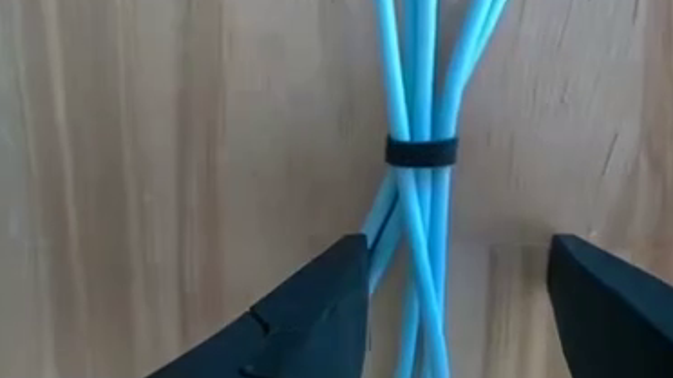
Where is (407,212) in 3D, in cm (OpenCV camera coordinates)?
(1.3, 0.4, 10.6)

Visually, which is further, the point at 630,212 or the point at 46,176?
the point at 46,176

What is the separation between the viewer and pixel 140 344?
12.9 centimetres

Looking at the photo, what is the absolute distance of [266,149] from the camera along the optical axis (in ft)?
0.385

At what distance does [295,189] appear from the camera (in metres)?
0.117

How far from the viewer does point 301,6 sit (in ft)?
0.365

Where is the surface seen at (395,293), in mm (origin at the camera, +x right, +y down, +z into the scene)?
(12, 21, 116)

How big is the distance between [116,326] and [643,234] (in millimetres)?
108

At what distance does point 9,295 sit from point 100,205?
0.029m

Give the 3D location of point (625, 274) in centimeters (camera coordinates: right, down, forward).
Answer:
(4.2, 1.3, 8.2)

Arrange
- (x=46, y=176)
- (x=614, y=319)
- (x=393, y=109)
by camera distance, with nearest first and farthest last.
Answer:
(x=614, y=319) < (x=393, y=109) < (x=46, y=176)

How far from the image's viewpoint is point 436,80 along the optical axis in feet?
0.353

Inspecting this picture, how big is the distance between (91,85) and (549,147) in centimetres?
9.0

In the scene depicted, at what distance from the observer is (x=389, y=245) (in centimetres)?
11.2

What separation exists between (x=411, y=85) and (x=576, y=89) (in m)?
0.031

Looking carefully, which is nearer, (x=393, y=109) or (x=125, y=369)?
(x=393, y=109)

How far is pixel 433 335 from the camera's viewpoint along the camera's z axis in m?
0.110

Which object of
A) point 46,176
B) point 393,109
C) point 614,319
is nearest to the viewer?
point 614,319

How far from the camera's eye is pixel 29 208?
129 mm

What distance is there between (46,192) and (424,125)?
79 mm

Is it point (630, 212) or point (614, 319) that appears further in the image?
point (630, 212)

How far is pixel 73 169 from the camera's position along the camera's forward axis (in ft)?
0.411
